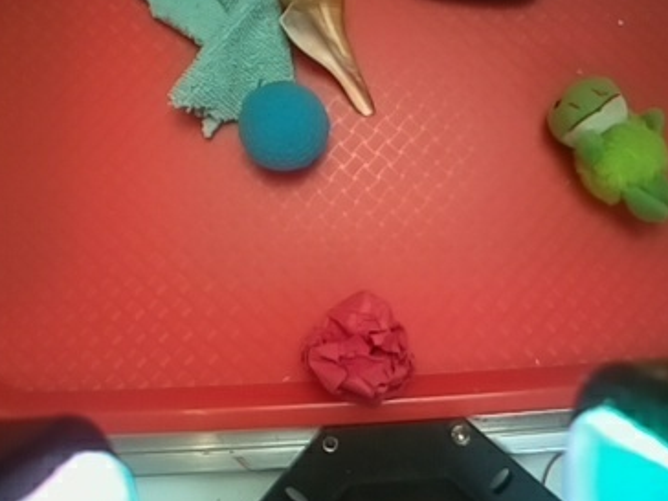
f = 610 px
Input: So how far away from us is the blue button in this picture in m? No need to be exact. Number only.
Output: No blue button in this image.
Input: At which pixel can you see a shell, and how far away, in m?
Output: [322, 30], 0.28 m
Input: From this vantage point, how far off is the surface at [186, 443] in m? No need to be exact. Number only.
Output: 0.28
